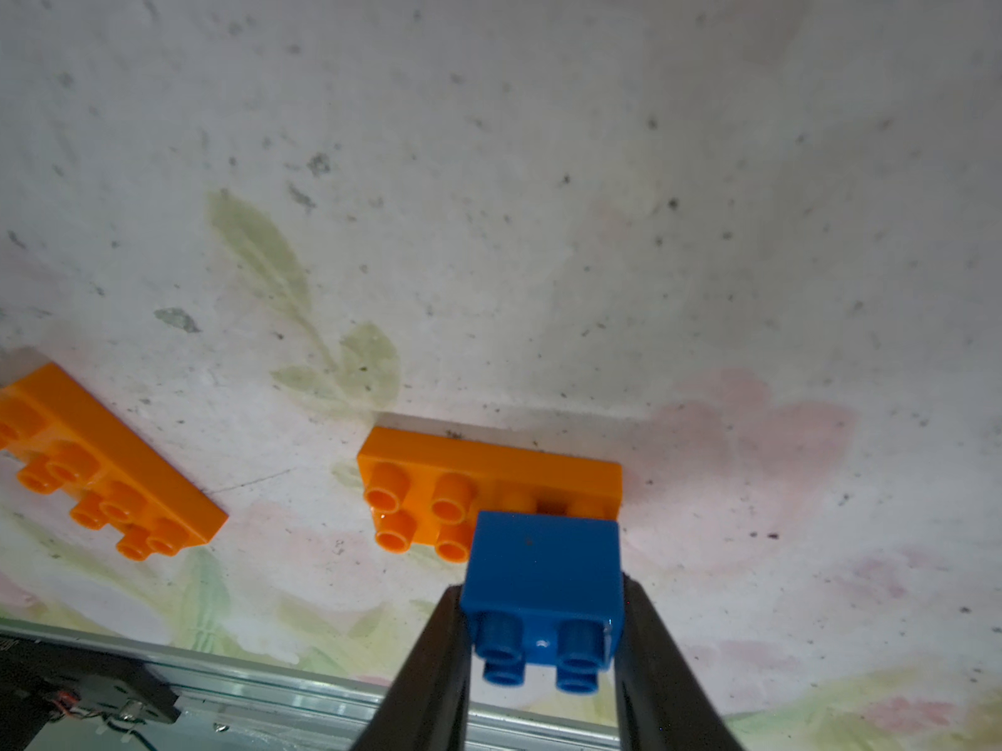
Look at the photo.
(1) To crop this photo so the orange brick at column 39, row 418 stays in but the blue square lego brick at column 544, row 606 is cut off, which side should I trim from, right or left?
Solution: right
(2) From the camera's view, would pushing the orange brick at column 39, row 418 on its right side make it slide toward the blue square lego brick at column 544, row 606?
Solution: no
